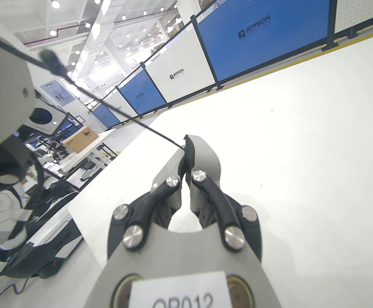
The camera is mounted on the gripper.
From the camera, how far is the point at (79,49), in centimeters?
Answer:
About 524.4 centimeters.
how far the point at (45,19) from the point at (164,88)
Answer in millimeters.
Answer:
About 5344 millimeters.
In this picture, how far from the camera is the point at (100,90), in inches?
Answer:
About 218.4 inches.
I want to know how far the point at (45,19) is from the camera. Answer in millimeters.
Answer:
About 4252 millimeters.
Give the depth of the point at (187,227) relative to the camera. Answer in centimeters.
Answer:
About 17.9 centimeters.
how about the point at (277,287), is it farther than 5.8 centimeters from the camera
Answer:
Yes.
